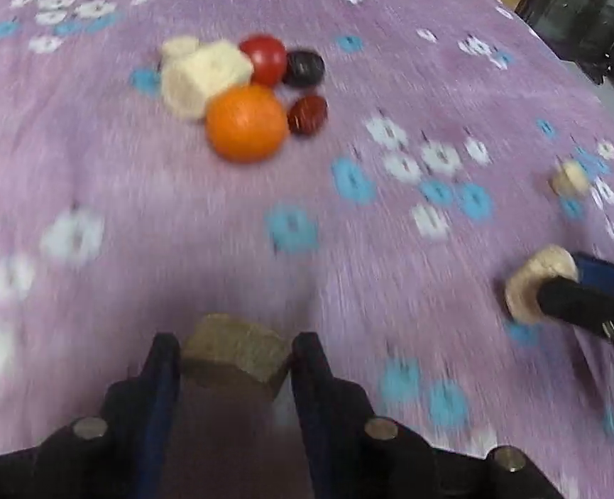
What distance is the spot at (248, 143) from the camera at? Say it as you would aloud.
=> seventeen centimetres
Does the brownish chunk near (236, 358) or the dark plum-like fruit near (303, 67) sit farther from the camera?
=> the dark plum-like fruit
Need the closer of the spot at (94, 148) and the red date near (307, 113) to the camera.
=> the spot at (94, 148)
